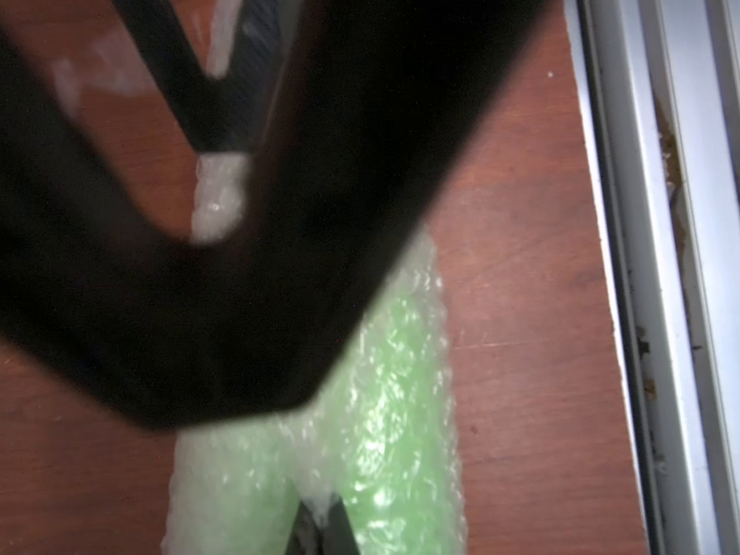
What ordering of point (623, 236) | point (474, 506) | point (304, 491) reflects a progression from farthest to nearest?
point (623, 236)
point (474, 506)
point (304, 491)

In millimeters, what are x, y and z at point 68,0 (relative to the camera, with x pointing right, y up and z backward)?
(-155, 134, -177)

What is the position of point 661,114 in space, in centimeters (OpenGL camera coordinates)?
(13.6, 7.2, -19.7)

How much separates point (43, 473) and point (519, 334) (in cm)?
22.9

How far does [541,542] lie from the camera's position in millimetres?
168

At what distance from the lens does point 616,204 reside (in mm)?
198

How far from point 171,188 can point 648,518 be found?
0.265 meters

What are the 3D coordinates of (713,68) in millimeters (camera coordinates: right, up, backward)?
(158, 91, -198)

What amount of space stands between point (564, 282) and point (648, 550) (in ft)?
0.379

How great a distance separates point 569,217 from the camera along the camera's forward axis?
0.184 m

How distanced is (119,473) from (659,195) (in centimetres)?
28.0

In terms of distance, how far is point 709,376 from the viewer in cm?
18.4

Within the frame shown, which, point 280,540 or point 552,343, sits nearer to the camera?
point 280,540

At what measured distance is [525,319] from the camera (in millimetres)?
178

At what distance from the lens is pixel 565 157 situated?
0.187 meters

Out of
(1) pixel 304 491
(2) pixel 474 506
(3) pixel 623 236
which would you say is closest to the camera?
(1) pixel 304 491

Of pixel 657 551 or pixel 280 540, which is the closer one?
pixel 280 540

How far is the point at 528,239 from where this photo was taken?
0.596ft

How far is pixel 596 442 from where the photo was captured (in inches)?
6.88

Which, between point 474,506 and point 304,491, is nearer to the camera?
point 304,491

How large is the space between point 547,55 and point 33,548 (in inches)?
12.80

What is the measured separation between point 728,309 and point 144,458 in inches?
10.75

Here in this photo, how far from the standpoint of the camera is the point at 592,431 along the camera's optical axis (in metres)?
0.175
